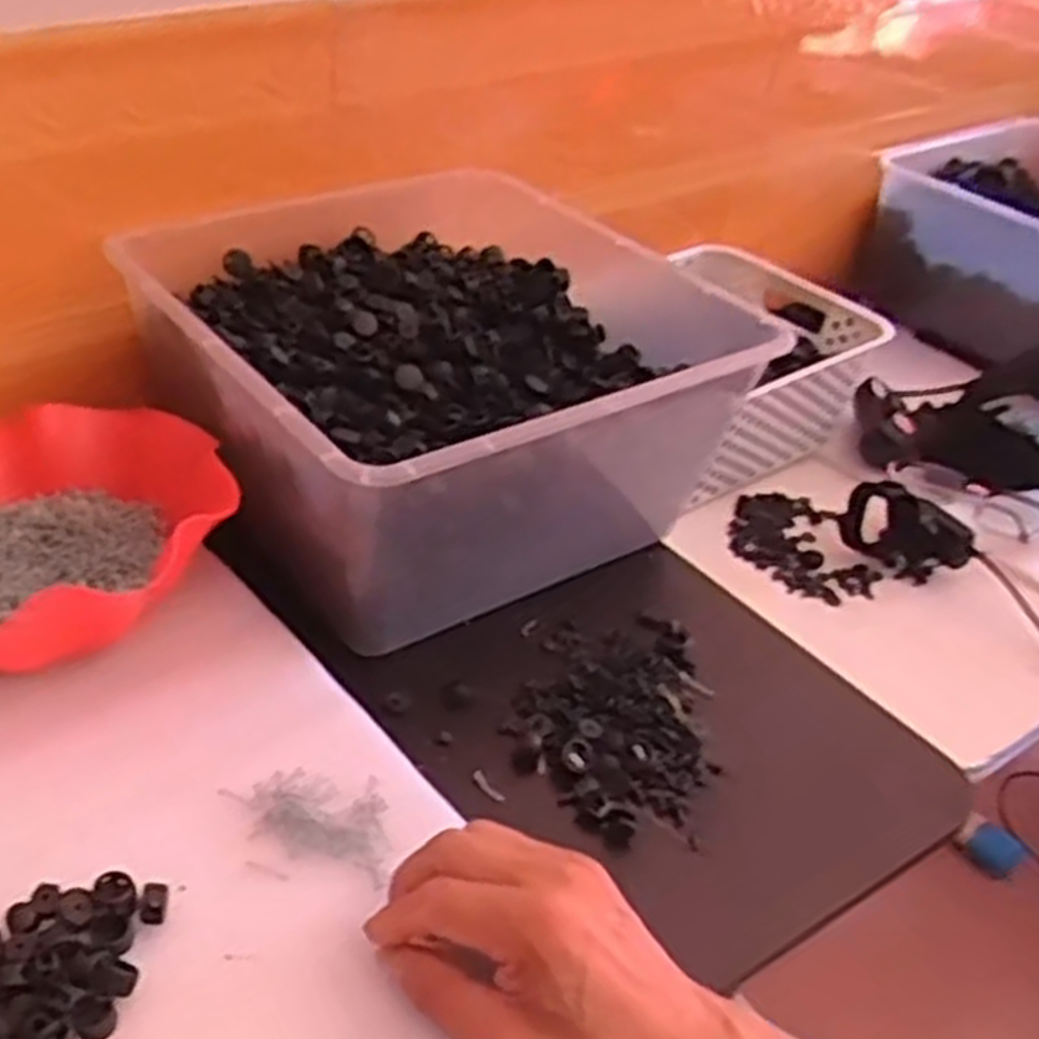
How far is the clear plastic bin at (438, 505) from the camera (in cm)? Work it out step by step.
Edge pixels: (259, 537), (778, 323)
Actual size ≈ 34.4 cm
Size in pixels = √((778 − 259)² + (537 − 323)²) = 561 px
Focal length ≈ 1080 px
Depth = focal length × actual size / size in pixels = 1080 × 34.4 / 561 = 66.2 cm
